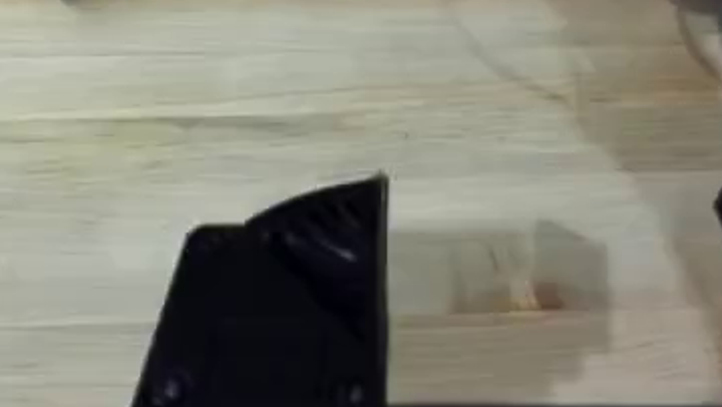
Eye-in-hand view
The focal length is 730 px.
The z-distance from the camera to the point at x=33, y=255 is 0.498 m.
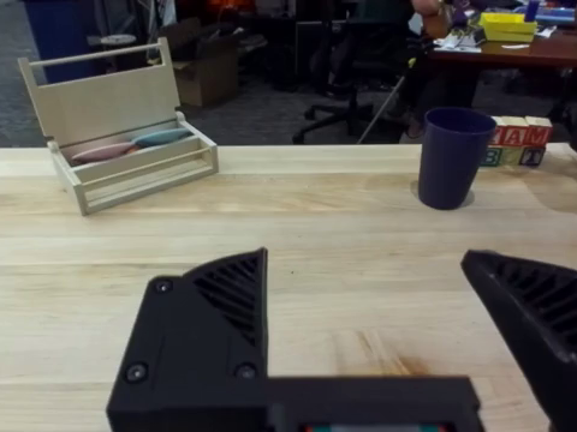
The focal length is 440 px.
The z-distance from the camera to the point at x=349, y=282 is 0.427 m.
